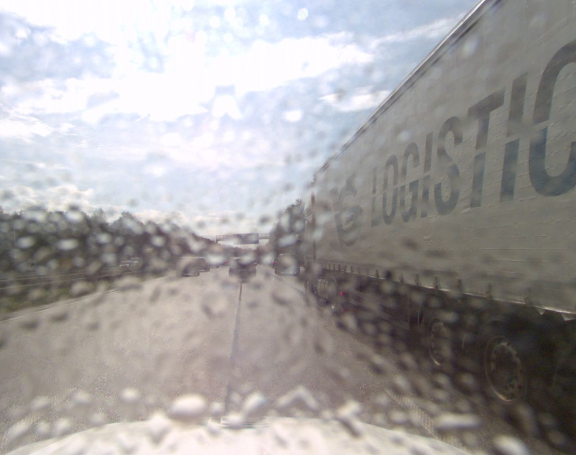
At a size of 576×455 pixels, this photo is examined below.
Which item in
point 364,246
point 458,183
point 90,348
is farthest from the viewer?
point 364,246

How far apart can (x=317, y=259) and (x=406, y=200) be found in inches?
282

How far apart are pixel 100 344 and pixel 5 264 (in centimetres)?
6845

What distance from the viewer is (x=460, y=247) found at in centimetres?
477

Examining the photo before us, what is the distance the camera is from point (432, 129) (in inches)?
217

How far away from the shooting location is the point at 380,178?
7.30 m

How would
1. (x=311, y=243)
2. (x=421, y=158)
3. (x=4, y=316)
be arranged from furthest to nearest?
(x=311, y=243)
(x=4, y=316)
(x=421, y=158)

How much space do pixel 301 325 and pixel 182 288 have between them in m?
12.8

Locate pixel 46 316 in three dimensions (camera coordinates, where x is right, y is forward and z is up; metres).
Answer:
(-6.37, 10.40, -2.33)

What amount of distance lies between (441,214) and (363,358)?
8.10 feet

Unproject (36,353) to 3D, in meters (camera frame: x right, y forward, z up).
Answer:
(-4.07, 6.30, -2.01)

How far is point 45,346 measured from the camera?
23.2 feet

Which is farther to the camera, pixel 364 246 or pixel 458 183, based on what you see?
pixel 364 246

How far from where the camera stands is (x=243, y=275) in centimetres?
2620

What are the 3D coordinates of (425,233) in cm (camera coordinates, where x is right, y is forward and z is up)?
(167, 566, -9)

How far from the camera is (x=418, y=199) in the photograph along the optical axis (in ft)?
19.4

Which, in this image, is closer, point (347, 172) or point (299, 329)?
point (299, 329)

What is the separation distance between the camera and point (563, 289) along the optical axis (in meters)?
3.41

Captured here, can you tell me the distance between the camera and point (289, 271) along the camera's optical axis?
1411 inches

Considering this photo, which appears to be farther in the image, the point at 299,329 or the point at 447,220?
the point at 299,329

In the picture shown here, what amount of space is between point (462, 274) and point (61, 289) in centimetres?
1538

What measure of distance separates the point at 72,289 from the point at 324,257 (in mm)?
11625

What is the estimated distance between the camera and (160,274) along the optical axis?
115ft
